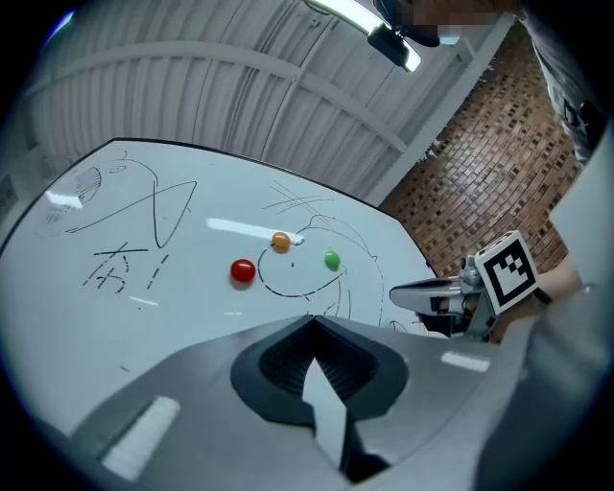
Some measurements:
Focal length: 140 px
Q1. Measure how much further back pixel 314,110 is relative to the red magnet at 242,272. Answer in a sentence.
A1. Taking the red magnet at 242,272 as the reference, pixel 314,110 is farther away by 36.7 inches.

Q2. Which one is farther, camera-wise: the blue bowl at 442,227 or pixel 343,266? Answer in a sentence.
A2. I don't see any blue bowl in this image.

